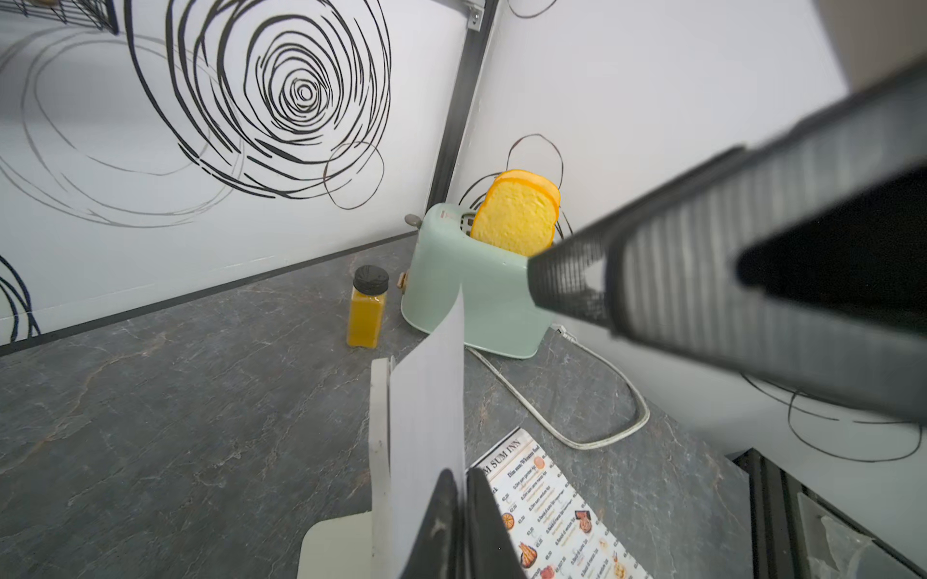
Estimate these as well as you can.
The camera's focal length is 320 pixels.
pointing at the menu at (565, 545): required horizontal and vertical move Translate 11.0 cm to the right and 28.7 cm down.
Quick sanity check: is the yellow spice bottle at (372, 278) closer than 80 cm to the end effector tips? Reply YES or NO. YES
Give the horizontal offset in the image from the fingertips to the bread slice. Estimate: 7.4 cm to the right.
how far in front of the tool tip is the bread slice, along the approach Close to 35.6 cm.
How much does the wrist need to advance for the fingertips to be even with the menu? 12.8 cm along the approach axis.
